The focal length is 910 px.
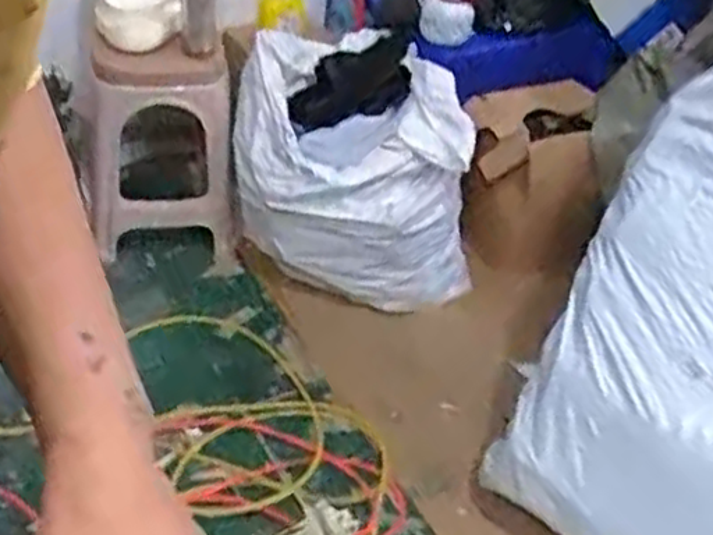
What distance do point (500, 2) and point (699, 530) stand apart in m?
1.27

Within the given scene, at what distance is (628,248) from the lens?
4.702 feet

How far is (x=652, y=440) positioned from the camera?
54.80 inches

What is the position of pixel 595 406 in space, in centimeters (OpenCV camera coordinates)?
(37.2, 21.6, 143.2)

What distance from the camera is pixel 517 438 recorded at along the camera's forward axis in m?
1.48

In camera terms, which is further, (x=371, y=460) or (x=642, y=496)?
(x=371, y=460)

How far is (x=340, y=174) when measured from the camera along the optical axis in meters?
1.87

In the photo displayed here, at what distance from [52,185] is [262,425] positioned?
4.304ft

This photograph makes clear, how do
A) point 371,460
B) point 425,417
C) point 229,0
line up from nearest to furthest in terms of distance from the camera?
point 371,460 < point 425,417 < point 229,0

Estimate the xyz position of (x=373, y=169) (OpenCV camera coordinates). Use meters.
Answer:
(0.035, -0.197, 1.823)

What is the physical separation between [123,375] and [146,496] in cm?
5.5

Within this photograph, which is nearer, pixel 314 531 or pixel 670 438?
pixel 314 531

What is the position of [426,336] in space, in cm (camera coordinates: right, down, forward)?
(15.6, 15.3, 202.6)

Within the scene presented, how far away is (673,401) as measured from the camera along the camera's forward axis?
4.526 ft

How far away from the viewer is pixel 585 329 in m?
1.44

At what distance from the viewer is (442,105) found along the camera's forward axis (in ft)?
6.04

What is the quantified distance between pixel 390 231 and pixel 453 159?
217 millimetres

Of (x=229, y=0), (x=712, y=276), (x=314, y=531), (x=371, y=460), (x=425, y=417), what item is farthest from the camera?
(x=229, y=0)

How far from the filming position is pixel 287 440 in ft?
5.43

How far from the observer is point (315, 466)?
159.8cm

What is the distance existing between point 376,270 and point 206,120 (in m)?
0.48

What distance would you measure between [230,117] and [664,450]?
106.8 cm

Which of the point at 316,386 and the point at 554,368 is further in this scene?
the point at 316,386
